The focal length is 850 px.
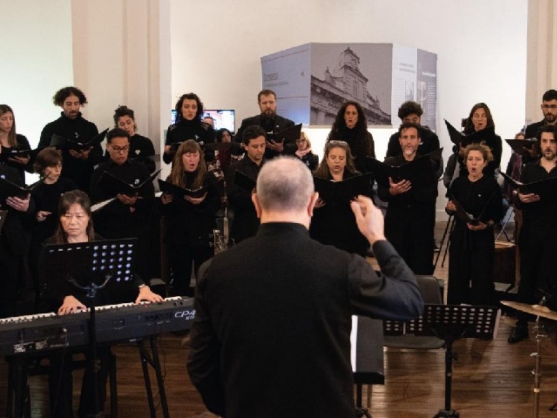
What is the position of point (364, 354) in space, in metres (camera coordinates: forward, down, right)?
(3.24, 0.55, 0.33)

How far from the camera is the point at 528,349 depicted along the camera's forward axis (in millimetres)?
6263

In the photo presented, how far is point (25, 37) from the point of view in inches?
342

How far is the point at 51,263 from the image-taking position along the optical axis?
385 cm

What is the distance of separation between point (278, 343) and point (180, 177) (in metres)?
4.14

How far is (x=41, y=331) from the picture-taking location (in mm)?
3909

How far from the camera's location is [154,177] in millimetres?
6242

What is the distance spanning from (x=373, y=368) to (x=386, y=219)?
3478mm

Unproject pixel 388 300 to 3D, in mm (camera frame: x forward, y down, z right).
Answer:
(2359, 254, 305)

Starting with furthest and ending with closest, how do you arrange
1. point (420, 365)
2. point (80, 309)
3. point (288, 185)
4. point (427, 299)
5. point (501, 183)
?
point (501, 183)
point (420, 365)
point (427, 299)
point (80, 309)
point (288, 185)

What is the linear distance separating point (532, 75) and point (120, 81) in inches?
147

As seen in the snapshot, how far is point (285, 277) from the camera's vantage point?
2.36m

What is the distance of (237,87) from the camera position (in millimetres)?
13942

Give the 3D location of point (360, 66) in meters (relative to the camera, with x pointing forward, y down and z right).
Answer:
(12.78, -2.14, 1.23)

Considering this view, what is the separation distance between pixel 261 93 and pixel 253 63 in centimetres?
652

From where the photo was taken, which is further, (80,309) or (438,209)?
(438,209)

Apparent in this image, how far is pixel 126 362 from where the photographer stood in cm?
595

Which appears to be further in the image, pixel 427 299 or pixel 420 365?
pixel 420 365

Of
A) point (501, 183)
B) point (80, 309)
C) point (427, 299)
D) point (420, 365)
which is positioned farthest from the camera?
point (501, 183)

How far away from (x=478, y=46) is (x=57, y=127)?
862cm

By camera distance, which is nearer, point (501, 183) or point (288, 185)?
point (288, 185)

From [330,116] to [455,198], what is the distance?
6.57 metres

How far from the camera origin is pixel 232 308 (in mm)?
2398
